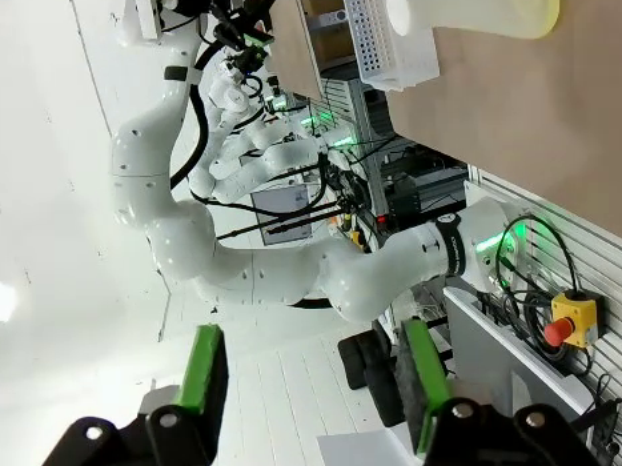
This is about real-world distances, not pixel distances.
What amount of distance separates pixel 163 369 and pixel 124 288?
1.114 meters

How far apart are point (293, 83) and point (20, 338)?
4.412 m

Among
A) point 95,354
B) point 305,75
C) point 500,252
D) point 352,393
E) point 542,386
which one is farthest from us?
point 95,354

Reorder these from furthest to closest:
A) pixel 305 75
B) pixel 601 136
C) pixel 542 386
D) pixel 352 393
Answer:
pixel 352 393
pixel 305 75
pixel 542 386
pixel 601 136

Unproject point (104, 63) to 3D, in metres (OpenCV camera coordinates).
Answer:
(-1.871, -1.542, 3.935)

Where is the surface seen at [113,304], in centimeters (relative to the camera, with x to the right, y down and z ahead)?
(-212.8, 78.3, 490.7)

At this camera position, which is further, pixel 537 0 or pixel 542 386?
pixel 542 386

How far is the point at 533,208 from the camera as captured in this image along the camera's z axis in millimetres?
831

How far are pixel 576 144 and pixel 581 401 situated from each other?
1.625ft

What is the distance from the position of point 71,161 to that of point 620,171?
15.147 feet

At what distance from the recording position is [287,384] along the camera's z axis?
368.1 cm

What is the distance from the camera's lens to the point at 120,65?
13.103ft

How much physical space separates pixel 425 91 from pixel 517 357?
0.566m

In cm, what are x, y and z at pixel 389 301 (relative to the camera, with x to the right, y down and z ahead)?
(14.5, 12.6, 87.5)

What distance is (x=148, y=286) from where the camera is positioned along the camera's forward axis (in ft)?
16.295

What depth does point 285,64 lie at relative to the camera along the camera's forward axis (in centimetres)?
235.0

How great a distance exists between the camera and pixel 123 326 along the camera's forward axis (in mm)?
4864

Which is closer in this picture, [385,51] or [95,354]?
[385,51]

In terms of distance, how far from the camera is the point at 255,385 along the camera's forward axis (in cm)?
369.8

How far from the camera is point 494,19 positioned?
0.492 m

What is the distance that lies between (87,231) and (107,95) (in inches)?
54.37

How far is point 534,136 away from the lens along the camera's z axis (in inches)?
21.44
